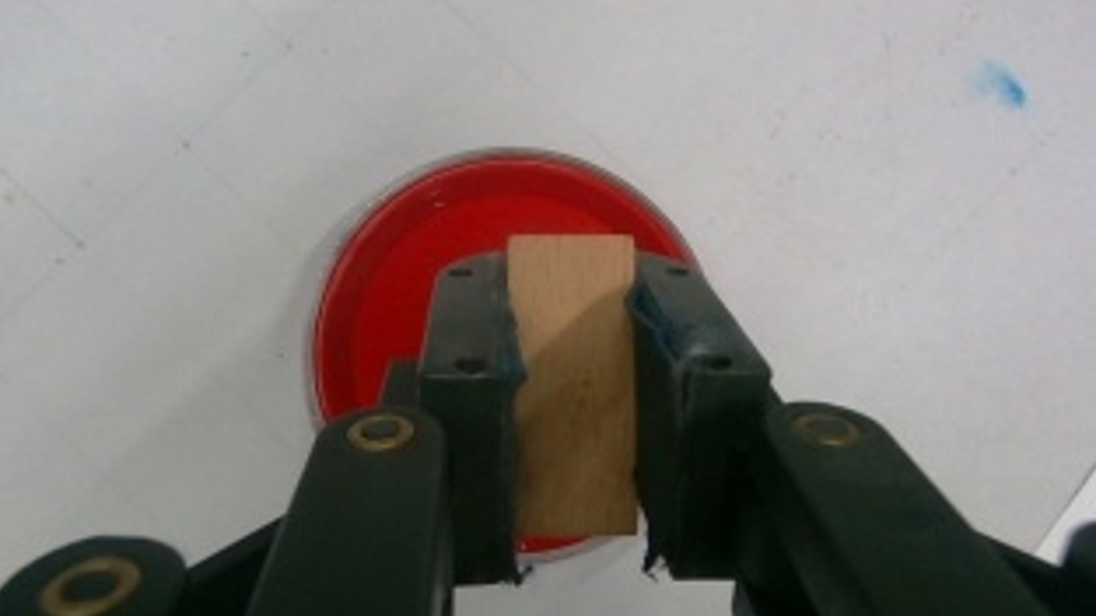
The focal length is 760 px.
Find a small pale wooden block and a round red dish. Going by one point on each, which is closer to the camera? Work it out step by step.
Small pale wooden block: pixel (569, 271), depth ≈ 9.8 cm
Round red dish: pixel (488, 197), depth ≈ 14.7 cm
Compare the depths: 9.8 < 14.7
Closer: small pale wooden block
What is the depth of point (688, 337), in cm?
8.5
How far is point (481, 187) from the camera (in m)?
0.15
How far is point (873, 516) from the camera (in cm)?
6.5
